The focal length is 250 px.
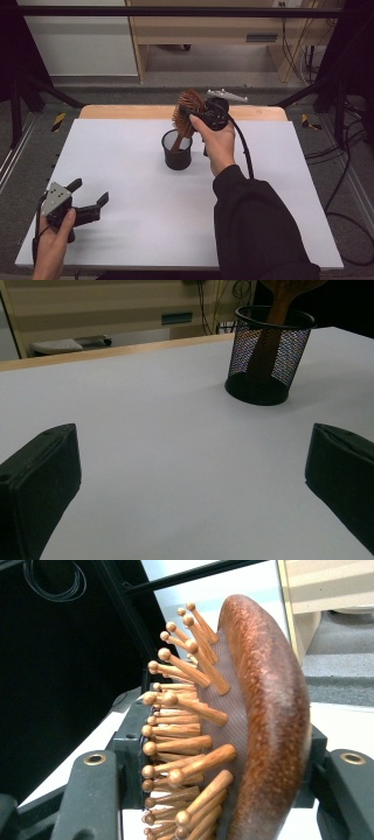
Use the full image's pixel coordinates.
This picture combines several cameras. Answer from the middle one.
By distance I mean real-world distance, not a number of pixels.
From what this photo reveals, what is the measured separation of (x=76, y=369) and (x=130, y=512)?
267 millimetres

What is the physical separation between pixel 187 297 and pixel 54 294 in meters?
0.749

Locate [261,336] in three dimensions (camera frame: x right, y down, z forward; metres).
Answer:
(0.079, -0.090, 0.281)

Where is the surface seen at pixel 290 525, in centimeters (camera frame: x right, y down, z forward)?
(7.3, 7.6, 18.7)

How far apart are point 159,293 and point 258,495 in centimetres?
147.5

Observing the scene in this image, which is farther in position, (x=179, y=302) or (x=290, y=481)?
(x=179, y=302)

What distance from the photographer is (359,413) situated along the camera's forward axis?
1.065 ft

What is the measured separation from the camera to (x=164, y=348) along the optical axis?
0.504 meters

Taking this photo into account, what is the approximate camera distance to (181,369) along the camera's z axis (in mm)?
394

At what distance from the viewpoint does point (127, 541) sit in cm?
16.4

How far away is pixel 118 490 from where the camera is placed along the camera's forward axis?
7.71 inches

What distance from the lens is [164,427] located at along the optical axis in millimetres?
268

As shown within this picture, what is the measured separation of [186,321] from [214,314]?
0.201 m

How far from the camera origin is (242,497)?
0.203m

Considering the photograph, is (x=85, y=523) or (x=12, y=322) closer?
(x=85, y=523)

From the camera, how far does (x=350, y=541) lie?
0.182 m

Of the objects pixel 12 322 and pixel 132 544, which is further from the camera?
pixel 12 322
